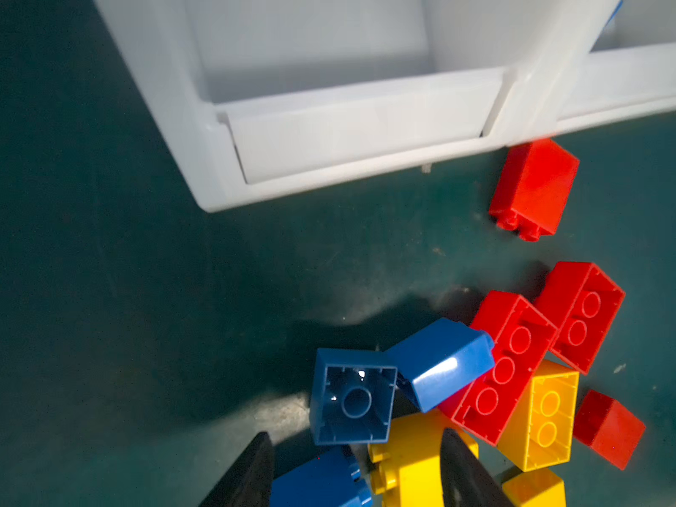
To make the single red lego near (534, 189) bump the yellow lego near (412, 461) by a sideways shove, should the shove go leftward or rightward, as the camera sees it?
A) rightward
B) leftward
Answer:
B)
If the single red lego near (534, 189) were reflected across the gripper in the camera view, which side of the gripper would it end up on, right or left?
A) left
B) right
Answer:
A)
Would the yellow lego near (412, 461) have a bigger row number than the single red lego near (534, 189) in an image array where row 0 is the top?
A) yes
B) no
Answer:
A)
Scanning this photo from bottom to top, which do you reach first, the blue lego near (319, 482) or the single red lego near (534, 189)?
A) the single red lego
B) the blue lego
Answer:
B)
